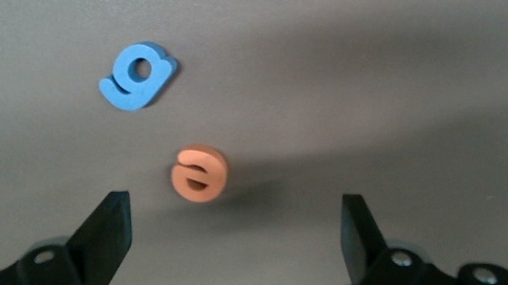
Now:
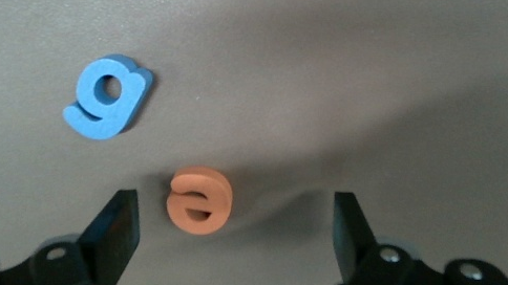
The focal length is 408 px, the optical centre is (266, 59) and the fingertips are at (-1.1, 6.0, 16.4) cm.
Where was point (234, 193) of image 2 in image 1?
[229, 171]
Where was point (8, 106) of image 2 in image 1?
[52, 70]
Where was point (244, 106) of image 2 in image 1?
[249, 101]
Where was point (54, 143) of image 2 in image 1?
[85, 107]
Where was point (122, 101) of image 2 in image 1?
[149, 81]
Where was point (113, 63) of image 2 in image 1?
[148, 49]
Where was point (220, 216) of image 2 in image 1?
[215, 189]
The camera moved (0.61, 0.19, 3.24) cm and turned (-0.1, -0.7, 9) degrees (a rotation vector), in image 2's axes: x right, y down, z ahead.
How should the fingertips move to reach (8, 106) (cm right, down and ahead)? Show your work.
Same point in image 1: (52, 70)
Lens distortion: small
Corrected for the turn = (52, 70) rotated by (0.1, 0.7, -9) degrees = (63, 102)
Disparity in x = 63 - 8 = 55 px
Pixels from centre = 63 - 266 = -203 px
Depth = (focal length * move right - pixels from centre * move ahead) / disparity = (408 * 0.61 - (-203) * 3.24) / 55 = (248.88 - (-657.72)) / 55 = 906.6 / 55 = 16.5 cm
Right of the camera = (x - centre x) * depth / focal length = (8 - 266) * 16.5 / 408 = -10.4 cm
Down from the camera = (y - centre y) * depth / focal length = (106 - 59) * 16.5 / 408 = 1.9 cm
From the fingertips = (right, down, depth) - fingertips = (-10.4, 1.9, 16.5) - (-1.1, 6.0, 16.4) = (-9.3, -4.1, 0.1) cm
Would the fingertips close on that exact spot? no
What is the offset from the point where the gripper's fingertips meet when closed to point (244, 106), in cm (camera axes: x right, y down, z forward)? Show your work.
Same point in image 1: (249, 101)
Lens distortion: small
Corrected for the turn = (249, 101) rotated by (0.1, 0.7, -9) degrees = (261, 102)
Disparity in x = 261 - 244 = 17 px
Pixels from centre = 261 - 266 = -5 px
Depth = (focal length * move right - pixels from centre * move ahead) / disparity = (408 * 0.61 - (-5) * 3.24) / 17 = (248.88 - (-16.2)) / 17 = 265.08 / 17 = 15.6 cm
Right of the camera = (x - centre x) * depth / focal length = (244 - 266) * 15.6 / 408 = -0.8 cm
Down from the camera = (y - centre y) * depth / focal length = (106 - 59) * 15.6 / 408 = 1.8 cm
From the fingertips = (right, down, depth) - fingertips = (-0.8, 1.8, 15.6) - (-1.1, 6.0, 16.4) = (0.3, -4.2, -0.8) cm
Would the fingertips close on that exact spot? no
